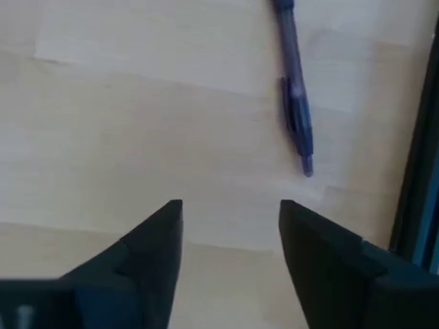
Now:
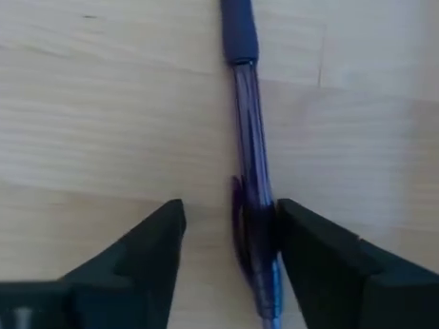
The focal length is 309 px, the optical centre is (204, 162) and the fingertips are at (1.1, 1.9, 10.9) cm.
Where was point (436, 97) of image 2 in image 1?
[387, 40]
